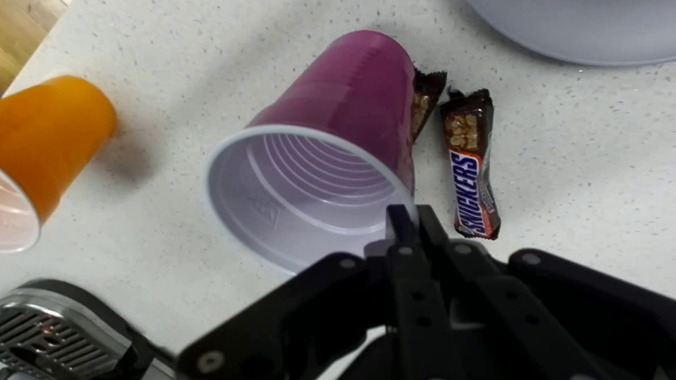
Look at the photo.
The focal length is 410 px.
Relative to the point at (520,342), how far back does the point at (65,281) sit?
41.0 centimeters

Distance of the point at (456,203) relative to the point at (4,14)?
147.8 centimeters

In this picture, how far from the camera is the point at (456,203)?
32.2 centimeters

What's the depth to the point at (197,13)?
27.7 centimeters

